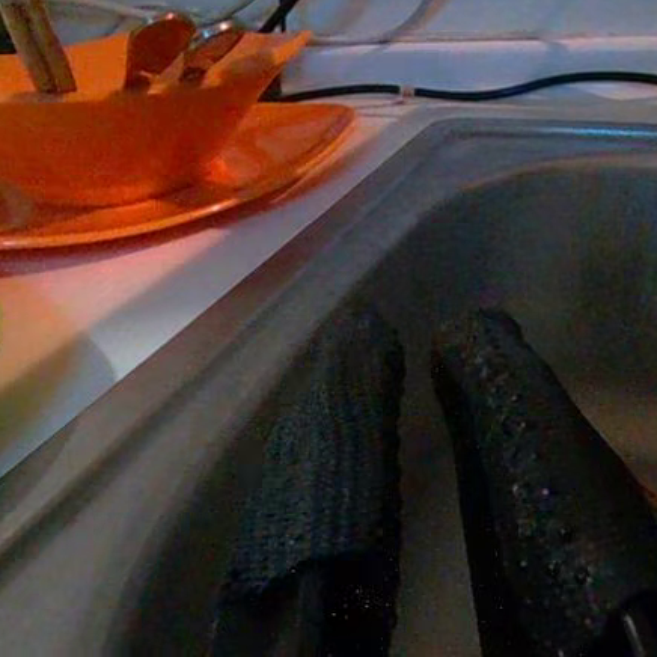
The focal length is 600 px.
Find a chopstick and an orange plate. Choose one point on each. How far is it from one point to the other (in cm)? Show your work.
Chopstick: at (23, 9), depth ≈ 19.7 cm
Orange plate: at (287, 143), depth ≈ 29.4 cm
Offset across the image ≈ 7.5 cm
Depth offset = 29.4 − 19.7 = 9.7 cm
Distance = √(offset across the image² + depth offset²) = √(7.5² + 9.7²) = 12.3 cm
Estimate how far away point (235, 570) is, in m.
0.060
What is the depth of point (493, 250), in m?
0.279
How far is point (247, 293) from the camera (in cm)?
19.5
